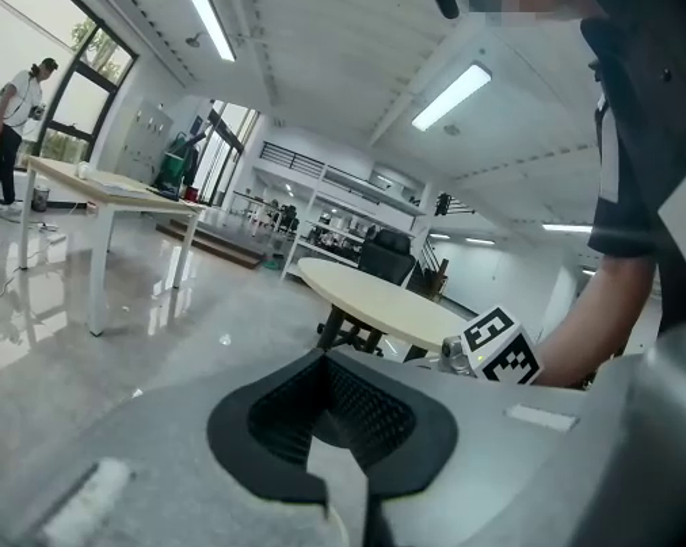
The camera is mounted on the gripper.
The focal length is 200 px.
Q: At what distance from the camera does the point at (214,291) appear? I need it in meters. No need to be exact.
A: 1.72 m
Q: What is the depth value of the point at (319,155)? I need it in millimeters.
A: 4200 mm
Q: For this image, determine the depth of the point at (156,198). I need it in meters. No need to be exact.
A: 0.85 m
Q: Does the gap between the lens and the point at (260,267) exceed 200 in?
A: no
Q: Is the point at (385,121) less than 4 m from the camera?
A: yes
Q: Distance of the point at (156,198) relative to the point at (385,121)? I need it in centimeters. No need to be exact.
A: 283 cm
